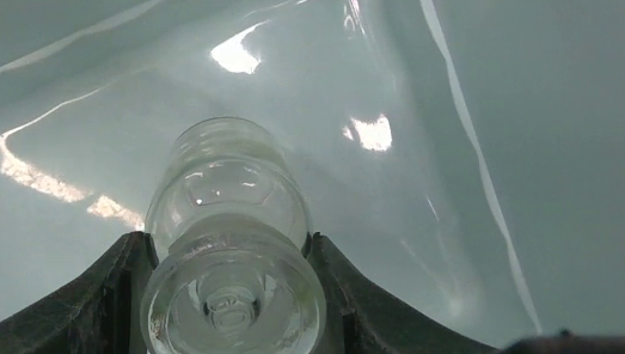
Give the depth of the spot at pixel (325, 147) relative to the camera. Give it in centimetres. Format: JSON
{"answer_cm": 22.1}
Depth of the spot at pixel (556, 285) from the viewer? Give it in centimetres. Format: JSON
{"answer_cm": 17.4}
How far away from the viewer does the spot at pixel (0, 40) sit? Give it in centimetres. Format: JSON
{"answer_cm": 14.1}
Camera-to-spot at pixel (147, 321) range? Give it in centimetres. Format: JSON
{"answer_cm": 11.1}
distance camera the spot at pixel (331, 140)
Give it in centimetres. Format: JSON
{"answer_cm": 22.1}
